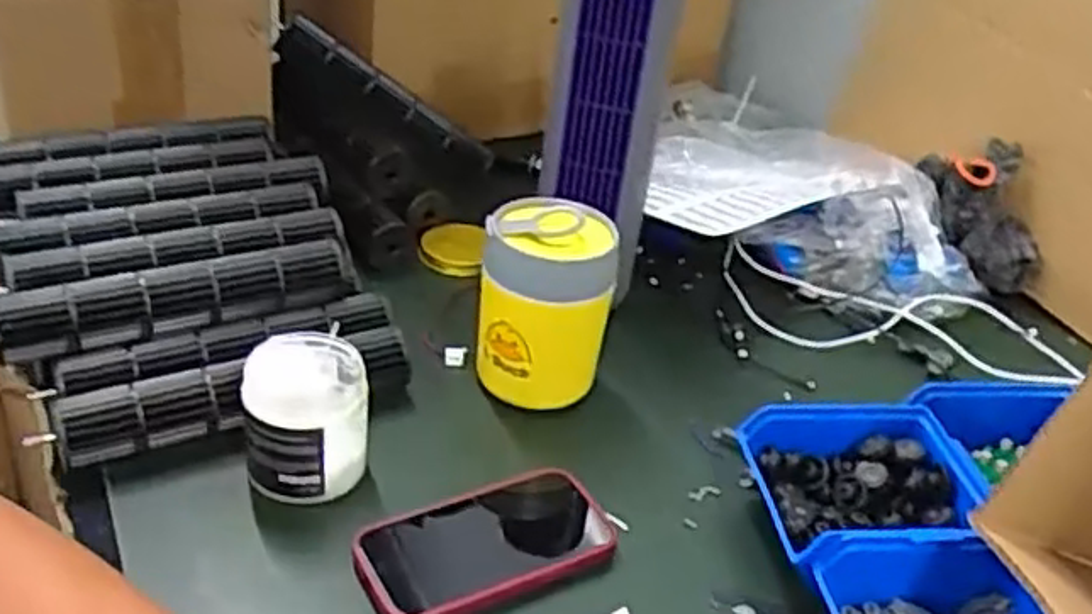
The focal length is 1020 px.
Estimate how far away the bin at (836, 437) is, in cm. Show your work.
Opposite edges: (757, 487), (977, 488)
Real size ≈ 13.8 cm
Size in the image = √((977 - 757)² + (488 - 487)²) = 220 px
Distance = focal length × real size / size in the image = 1020 × 13.8 / 220 = 64.0 cm
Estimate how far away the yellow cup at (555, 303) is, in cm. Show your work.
Opposite edges: (555, 198), (537, 410)
Real size ≈ 15.2 cm
Size in the image = √((555 - 537)² + (410 - 198)²) = 213 px
Distance = focal length × real size / size in the image = 1020 × 15.2 / 213 = 72.8 cm
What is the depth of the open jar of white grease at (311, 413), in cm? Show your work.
Opposite edges: (304, 331), (304, 505)
Real size ≈ 11.0 cm
Size in the image = 505 - 331 = 174 px
Distance = focal length × real size / size in the image = 1020 × 11.0 / 174 = 64.5 cm
